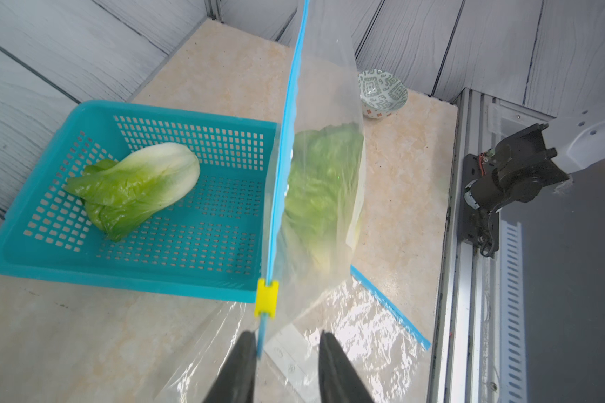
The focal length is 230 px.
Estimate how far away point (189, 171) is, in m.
0.38
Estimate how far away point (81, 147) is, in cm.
35.3
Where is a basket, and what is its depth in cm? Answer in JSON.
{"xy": [192, 253], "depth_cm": 37.5}
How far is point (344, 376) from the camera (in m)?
0.07
